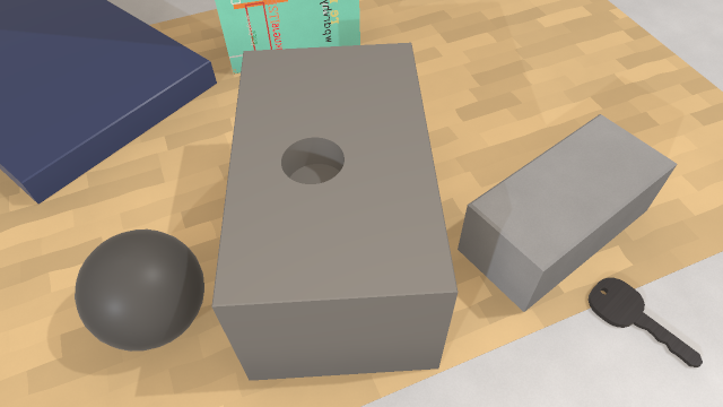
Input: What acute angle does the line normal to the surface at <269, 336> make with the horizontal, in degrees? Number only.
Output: 0
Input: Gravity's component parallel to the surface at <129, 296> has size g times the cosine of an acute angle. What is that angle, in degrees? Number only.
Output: 53
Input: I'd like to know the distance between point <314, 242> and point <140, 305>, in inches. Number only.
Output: 3
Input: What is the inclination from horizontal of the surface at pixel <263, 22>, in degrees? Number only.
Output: 90
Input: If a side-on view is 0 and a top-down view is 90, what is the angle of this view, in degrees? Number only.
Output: 52
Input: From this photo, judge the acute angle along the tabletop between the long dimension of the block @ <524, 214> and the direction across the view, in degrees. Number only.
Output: 38
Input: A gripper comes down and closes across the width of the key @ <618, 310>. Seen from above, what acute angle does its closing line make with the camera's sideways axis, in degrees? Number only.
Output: 41
